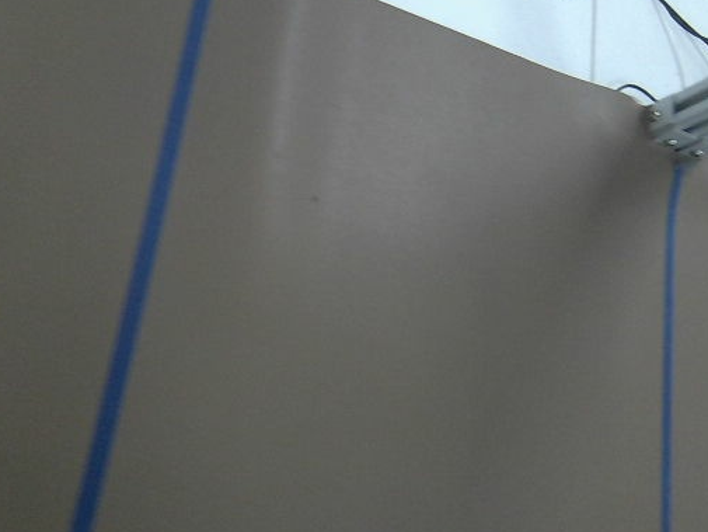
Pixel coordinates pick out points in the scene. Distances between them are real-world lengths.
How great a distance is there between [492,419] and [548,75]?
267 mm

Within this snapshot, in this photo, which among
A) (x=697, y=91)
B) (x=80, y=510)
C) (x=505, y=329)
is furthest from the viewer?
(x=697, y=91)

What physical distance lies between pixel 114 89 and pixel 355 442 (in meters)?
0.24

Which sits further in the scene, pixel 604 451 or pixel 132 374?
pixel 604 451

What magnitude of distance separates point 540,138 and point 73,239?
33.0cm

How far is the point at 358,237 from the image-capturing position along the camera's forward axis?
40.8 centimetres

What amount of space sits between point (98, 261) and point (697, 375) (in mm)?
450

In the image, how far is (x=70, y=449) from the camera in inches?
12.55

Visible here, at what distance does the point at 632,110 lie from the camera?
0.54m

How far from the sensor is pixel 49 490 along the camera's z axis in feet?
1.02

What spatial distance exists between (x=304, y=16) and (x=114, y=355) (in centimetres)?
24.1

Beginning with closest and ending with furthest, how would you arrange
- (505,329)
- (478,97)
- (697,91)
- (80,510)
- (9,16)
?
(80,510), (9,16), (505,329), (478,97), (697,91)

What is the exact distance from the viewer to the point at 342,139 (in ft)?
1.37

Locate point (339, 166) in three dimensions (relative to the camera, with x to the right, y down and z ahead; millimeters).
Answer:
(-9, -62, 413)

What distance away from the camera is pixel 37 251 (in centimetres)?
33.1

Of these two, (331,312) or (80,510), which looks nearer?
(80,510)

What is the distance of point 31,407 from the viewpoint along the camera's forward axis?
316mm

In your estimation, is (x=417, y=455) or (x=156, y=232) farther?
(x=417, y=455)

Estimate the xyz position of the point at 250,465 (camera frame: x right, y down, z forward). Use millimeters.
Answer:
(-57, 109, 352)

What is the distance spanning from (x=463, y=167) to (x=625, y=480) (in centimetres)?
25.3

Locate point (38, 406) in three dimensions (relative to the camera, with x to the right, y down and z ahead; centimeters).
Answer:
(-15.4, 6.8, 31.7)

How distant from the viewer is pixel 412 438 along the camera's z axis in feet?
1.30

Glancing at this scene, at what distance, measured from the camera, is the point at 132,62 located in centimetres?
37.2
